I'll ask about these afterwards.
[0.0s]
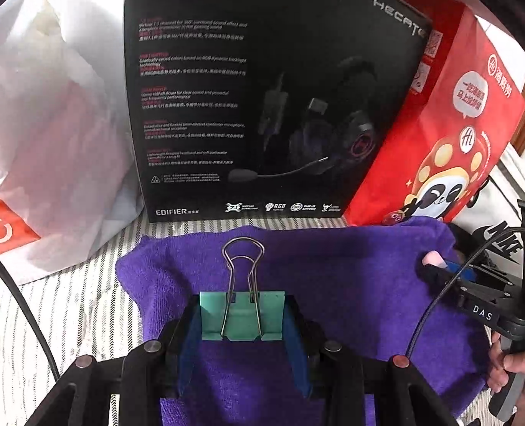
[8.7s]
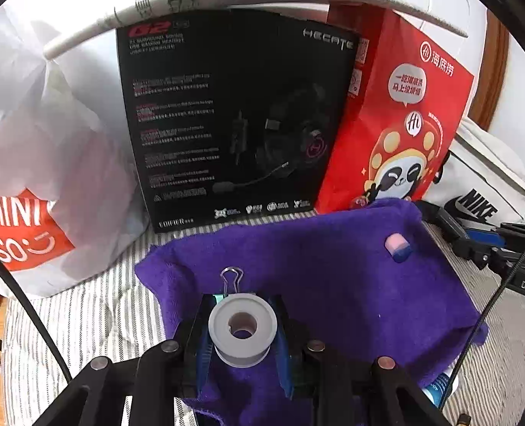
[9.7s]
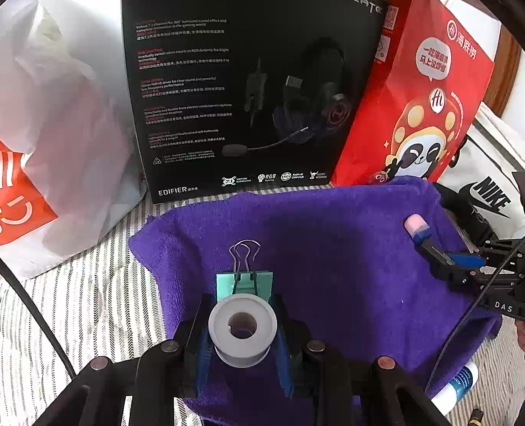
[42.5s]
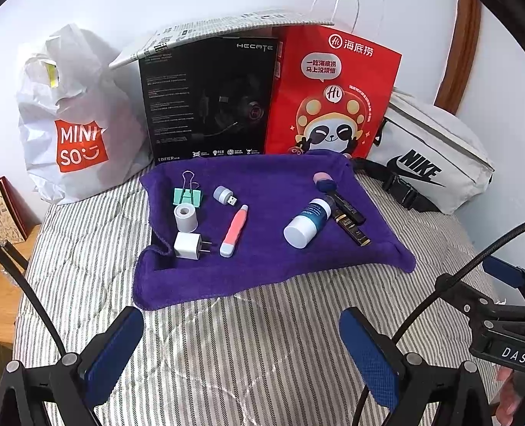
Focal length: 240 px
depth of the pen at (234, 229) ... 0.308 metres
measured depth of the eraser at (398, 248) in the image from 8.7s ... 0.265 metres
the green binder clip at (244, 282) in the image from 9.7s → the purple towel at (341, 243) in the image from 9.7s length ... 0.110 metres
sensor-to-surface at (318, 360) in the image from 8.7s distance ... 0.066 metres
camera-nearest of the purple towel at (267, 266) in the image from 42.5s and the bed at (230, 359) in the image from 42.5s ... the bed
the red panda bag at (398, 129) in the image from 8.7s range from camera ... 0.237 metres
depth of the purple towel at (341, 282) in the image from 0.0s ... 0.199 metres
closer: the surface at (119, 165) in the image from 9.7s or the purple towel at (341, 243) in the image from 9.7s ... the surface at (119, 165) in the image from 9.7s
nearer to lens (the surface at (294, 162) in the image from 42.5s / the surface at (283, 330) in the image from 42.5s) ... the surface at (283, 330) in the image from 42.5s
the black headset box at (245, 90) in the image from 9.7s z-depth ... 0.169 metres
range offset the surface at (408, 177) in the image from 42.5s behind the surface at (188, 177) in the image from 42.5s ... 0.074 metres
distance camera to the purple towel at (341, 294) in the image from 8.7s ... 0.227 metres
